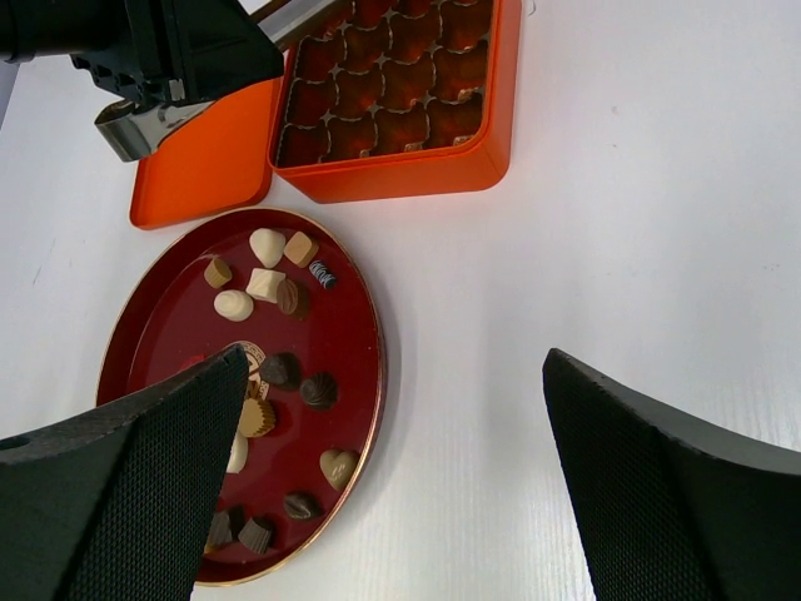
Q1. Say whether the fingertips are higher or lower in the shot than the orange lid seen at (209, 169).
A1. The fingertips are lower in the shot.

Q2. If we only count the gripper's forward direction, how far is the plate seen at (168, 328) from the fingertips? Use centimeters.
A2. 19.9 centimeters in the pointing direction.

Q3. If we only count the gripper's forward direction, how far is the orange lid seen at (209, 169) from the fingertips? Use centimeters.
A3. 34.6 centimeters in the pointing direction.

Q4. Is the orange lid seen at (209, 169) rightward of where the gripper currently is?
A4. no

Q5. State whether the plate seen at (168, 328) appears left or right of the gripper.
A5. It's left for the plate seen at (168, 328).

